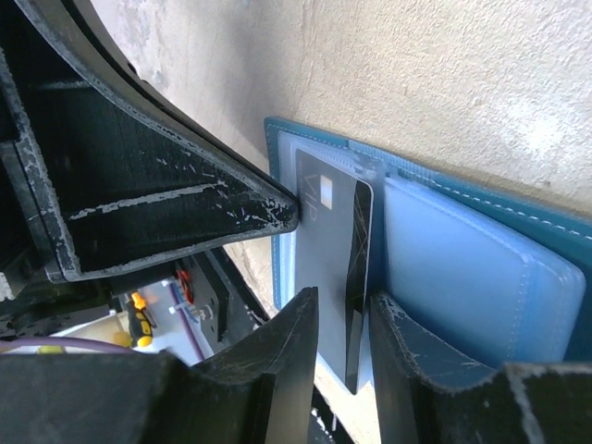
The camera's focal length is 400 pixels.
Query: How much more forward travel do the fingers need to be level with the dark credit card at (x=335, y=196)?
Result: About 21 millimeters
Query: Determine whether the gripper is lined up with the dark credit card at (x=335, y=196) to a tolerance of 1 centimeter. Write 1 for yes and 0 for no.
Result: 0
